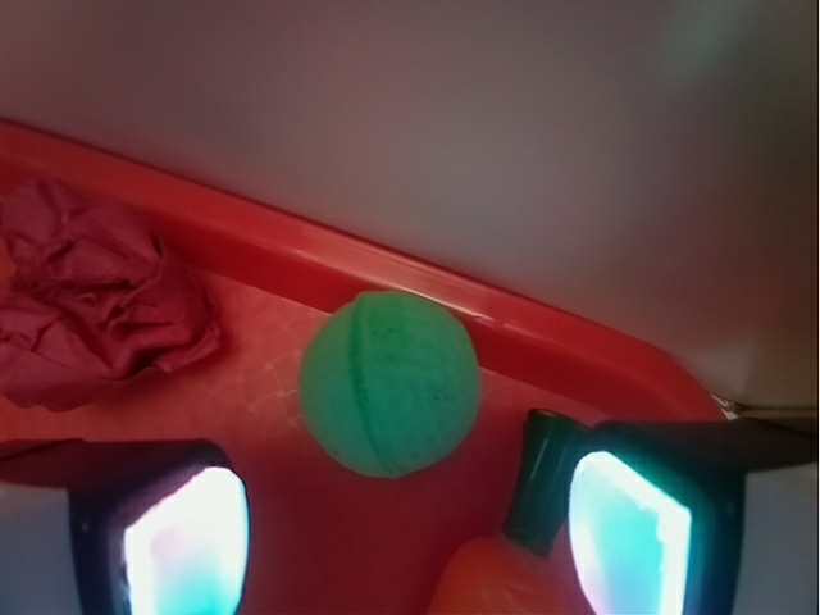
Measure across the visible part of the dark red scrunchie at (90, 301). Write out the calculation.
Physical size ≈ 4.3 cm
Opposite edges: (110, 203), (110, 392)
Size in the image = 392 - 203 = 189 px
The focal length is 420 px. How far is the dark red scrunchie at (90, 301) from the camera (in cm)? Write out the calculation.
Depth = focal length * physical size / size in the image = 420 * 4.3 / 189 = 9.6 cm
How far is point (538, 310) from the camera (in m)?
0.12
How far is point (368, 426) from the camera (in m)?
0.08
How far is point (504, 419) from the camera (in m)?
0.12
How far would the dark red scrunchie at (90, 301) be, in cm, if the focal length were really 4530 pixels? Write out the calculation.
Depth = focal length * physical size / size in the image = 4530 * 4.3 / 189 = 103.1 cm
